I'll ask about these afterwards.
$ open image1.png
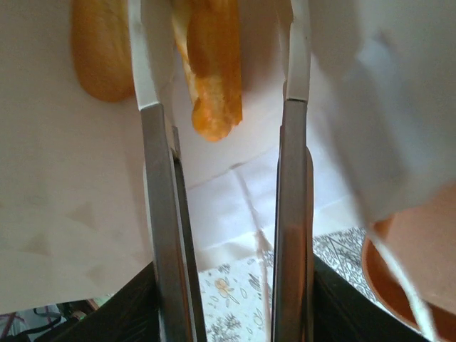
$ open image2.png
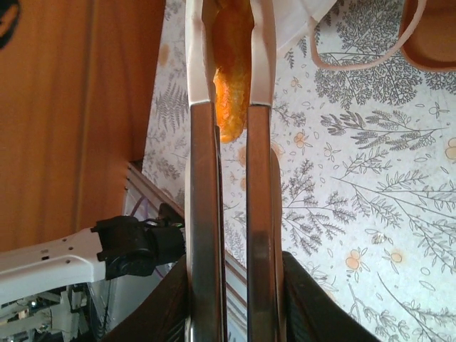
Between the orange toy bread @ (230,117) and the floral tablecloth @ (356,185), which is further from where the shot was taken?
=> The floral tablecloth
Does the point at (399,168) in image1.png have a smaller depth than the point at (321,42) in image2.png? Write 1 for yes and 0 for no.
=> 1
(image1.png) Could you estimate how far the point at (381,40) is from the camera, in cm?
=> About 13.7 centimeters
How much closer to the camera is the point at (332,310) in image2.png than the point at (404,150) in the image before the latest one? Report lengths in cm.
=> 7.9 centimeters
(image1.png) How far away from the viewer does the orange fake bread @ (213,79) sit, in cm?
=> About 12.7 centimeters
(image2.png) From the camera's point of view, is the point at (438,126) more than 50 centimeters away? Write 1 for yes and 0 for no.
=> 0
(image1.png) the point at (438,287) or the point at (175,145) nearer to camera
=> The point at (175,145)
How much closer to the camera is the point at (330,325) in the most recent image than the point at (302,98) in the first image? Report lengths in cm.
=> 3.0 centimeters
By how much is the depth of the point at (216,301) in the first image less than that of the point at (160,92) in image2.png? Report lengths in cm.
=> 34.1 centimeters
